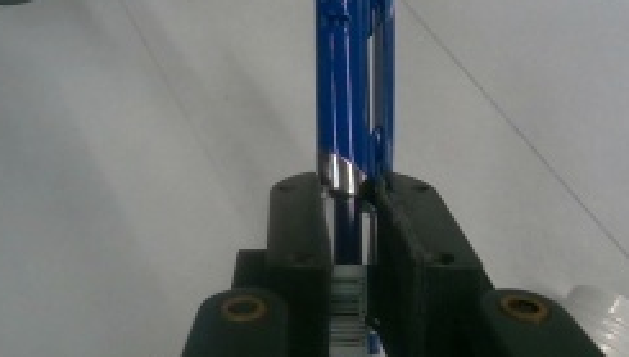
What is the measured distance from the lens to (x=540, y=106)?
0.187 m

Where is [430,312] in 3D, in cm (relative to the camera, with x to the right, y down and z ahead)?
(1.5, 1.7, 7.2)

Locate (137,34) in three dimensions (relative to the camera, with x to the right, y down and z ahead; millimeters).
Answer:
(-71, -57, 221)

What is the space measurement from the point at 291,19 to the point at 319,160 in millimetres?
137

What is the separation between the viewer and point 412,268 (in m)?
0.074

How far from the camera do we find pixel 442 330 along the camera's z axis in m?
0.073

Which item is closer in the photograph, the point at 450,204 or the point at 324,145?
the point at 324,145

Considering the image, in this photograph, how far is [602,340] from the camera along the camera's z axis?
0.134 m

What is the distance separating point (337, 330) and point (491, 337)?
2.9 centimetres

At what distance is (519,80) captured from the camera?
19.2 centimetres

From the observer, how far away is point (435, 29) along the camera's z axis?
0.204m

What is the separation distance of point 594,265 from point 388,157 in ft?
0.335

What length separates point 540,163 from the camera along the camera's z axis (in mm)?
180

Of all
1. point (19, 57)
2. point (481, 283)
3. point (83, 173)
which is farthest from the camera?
point (19, 57)

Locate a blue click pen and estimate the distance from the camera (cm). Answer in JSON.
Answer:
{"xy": [353, 62], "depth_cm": 9.0}

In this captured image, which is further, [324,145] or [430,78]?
[430,78]

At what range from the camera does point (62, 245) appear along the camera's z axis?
19.0 cm

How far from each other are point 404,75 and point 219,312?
147 millimetres
